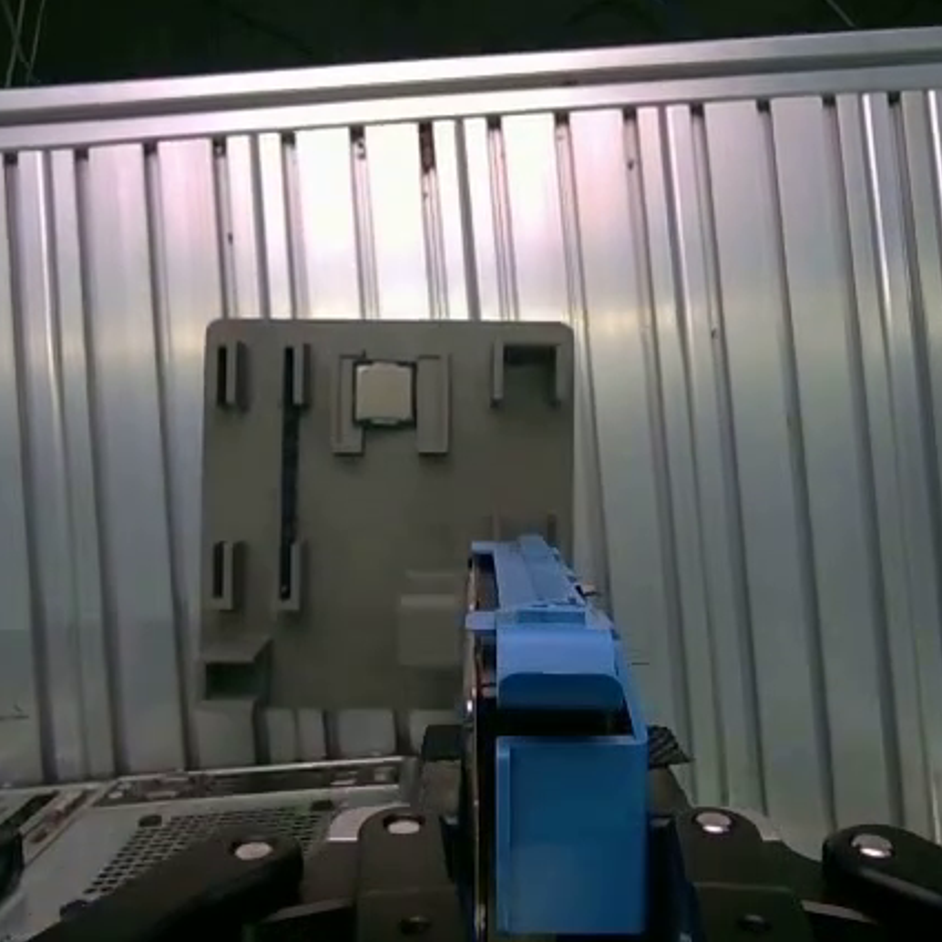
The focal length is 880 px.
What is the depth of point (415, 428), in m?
0.493
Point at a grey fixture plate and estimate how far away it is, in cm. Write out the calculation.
Pixel: (391, 482)
Opposite edges: (384, 707), (391, 321)
Size in pixels = sqrt((391 - 384)**2 + (707 - 321)**2) = 386 px
Physical size ~ 21.6 cm
Depth = focal length * physical size / size in pixels = 880 * 21.6 / 386 = 49.2 cm
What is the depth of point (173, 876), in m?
0.099
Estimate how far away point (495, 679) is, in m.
0.128
